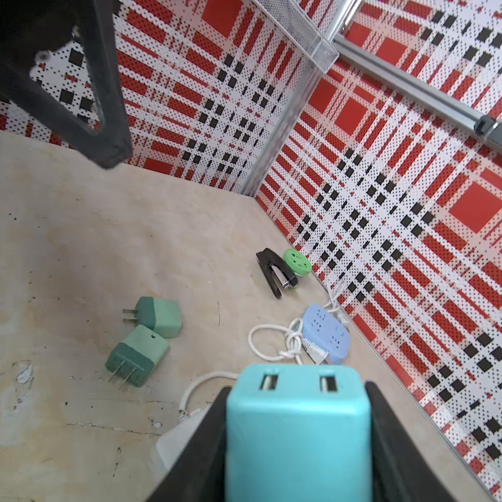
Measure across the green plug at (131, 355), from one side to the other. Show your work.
Real size ~ 4.2 cm
Edge pixels: (117, 344), (151, 371)
Size in pixels = sqrt((151 - 117)**2 + (371 - 344)**2) = 43 px
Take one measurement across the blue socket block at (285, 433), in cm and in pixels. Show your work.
Real size ~ 3.8 cm
Edge pixels: (226, 433), (370, 433)
Size in pixels = 370 - 226 = 144 px
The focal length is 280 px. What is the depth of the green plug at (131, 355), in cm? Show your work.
Distance = focal length * real size / size in pixels = 280 * 4.2 / 43 = 27.3 cm
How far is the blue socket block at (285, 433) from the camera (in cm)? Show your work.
Distance = focal length * real size / size in pixels = 280 * 3.8 / 144 = 7.4 cm
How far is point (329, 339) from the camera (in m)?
0.487
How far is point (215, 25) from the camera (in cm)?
58.6
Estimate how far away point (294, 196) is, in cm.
83.6
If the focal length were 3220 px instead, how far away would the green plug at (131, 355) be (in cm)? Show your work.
Distance = focal length * real size / size in pixels = 3220 * 4.2 / 43 = 314.5 cm
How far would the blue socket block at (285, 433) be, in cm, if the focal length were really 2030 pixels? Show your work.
Distance = focal length * real size / size in pixels = 2030 * 3.8 / 144 = 53.6 cm
